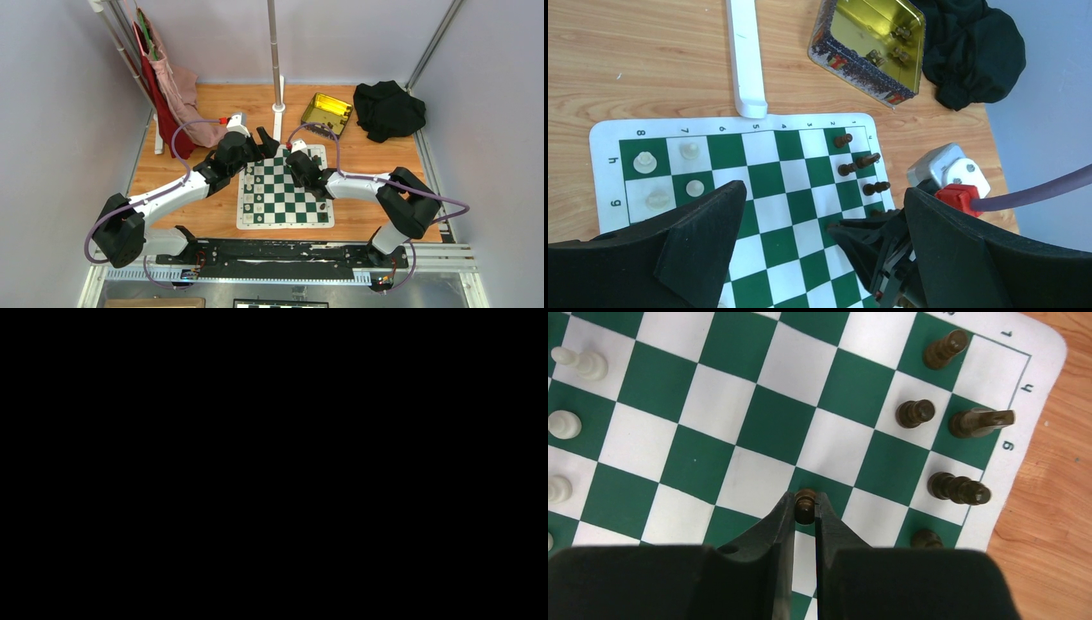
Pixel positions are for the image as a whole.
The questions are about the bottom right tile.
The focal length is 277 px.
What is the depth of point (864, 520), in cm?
16.9
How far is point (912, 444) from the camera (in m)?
0.167
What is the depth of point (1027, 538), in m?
0.175
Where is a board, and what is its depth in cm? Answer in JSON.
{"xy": [760, 421], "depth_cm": 16.2}
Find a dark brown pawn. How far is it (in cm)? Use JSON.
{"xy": [805, 503], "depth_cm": 12.8}
